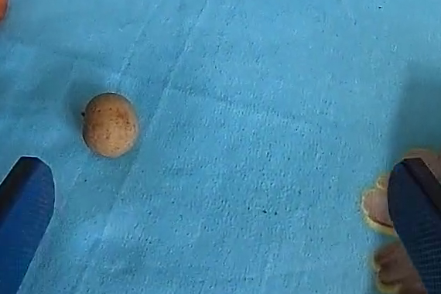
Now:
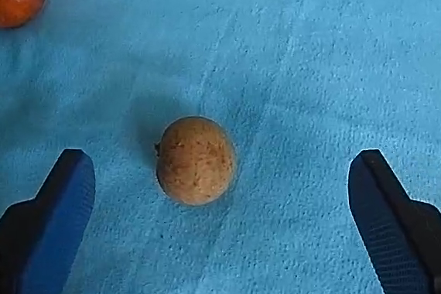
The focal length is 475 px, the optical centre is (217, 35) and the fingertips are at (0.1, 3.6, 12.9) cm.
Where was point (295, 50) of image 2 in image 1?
[190, 50]
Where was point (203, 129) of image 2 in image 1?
[114, 100]
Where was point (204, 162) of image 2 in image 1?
[114, 122]
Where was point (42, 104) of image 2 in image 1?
[2, 87]
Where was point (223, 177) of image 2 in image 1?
[127, 134]
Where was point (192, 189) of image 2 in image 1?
[105, 142]
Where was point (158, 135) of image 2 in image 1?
[84, 106]
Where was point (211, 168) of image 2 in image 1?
[119, 127]
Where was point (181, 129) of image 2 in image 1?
[99, 100]
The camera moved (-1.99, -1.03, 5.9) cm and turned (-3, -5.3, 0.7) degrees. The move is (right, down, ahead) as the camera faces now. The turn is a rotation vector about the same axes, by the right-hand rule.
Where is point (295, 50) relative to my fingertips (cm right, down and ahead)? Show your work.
Match in image 1: (190, 50)
Lens distortion: small
With the camera's turn undone = (190, 50) rotated by (3, 5.3, -0.7) degrees = (234, 25)
Shift in x = 234 - 295 = -61 px
Pixels from centre = 234 - 217 = 17 px
Depth = (focal length × move right - pixels from centre × move ahead) / shift = (475 × (-1.99) - 17 × 5.9) / (-61) = (-945.25 - 100.3) / (-61) = -1045.55 / (-61) = 17.1 cm
Right of the camera = (x - centre x) × depth / focal length = (295 - 217) × 17.1 / 475 = 2.8 cm
Down from the camera = (y - centre y) × depth / focal length = (50 - 35) × 17.1 / 475 = 0.5 cm
From the fingertips = (right, down, depth) - fingertips = (2.8, 0.5, 17.1) - (0.1, 3.6, 12.9) = (2.7, -3.1, 4.2) cm
Would the fingertips close on that exact spot? no
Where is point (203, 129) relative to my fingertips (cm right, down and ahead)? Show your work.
Match in image 1: (114, 100)
Lens distortion: small
With the camera's turn undone = (114, 100) rotated by (3, 5.3, -0.7) degrees = (160, 75)
Shift in y = 75 - 129 = -54 px
Pixels from centre = 75 - 35 = 40 px
Depth = (focal length × move down - pixels from centre × move ahead) / shift = (475 × (-1.03) - 40 × 5.9) / (-54) = (-489.25 - 236) / (-54) = -725.25 / (-54) = 13.4 cm
Right of the camera = (x - centre x) × depth / focal length = (203 - 217) × 13.4 / 475 = -0.4 cm
Down from the camera = (y - centre y) × depth / focal length = (129 - 35) × 13.4 / 475 = 2.7 cm
From the fingertips = (right, down, depth) - fingertips = (-0.4, 2.7, 13.4) - (0.1, 3.6, 12.9) = (-0.5, -0.9, 0.5) cm
Would the fingertips close on that exact spot? maybe
